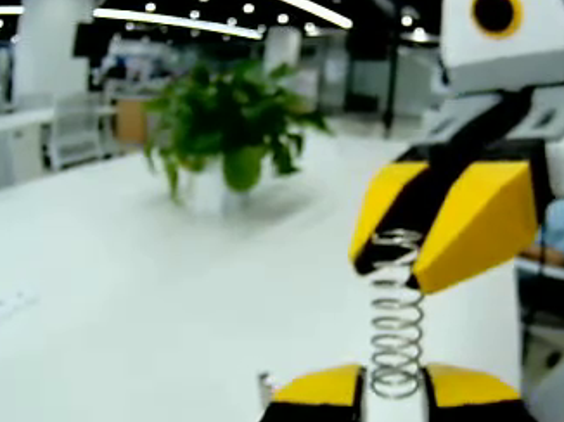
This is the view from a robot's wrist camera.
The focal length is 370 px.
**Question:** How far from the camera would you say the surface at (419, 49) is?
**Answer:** 5063 mm.

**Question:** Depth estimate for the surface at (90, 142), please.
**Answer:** 2772 mm.

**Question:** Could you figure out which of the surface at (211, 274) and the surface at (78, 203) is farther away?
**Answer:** The surface at (78, 203).

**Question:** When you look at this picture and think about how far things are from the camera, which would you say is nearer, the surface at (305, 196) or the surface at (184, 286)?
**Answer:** The surface at (184, 286).

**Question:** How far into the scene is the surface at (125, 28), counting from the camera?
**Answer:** 5188 mm.

